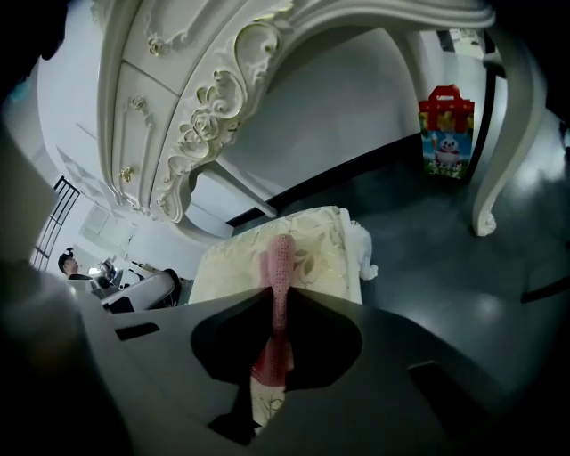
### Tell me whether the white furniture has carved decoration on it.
Yes, it has carved flowers and scrolls.

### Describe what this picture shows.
A gripper holds a pink knitted-looking item above a cream padded seat, beside an ornate white table with carved flowers and a colorful bag on the dark floor.

### How far away does the cushion at x=316, y=254 sit from the point where this was shot (millimeters)? Digits only.
112

### Quick one: depth of the point at x=280, y=263 (millimeters)? Digits only.
102

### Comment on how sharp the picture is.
The picture is somewhat soft and blurry, especially toward the edges.

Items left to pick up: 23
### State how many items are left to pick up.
23 items

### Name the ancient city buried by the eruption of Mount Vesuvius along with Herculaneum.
Pompeii

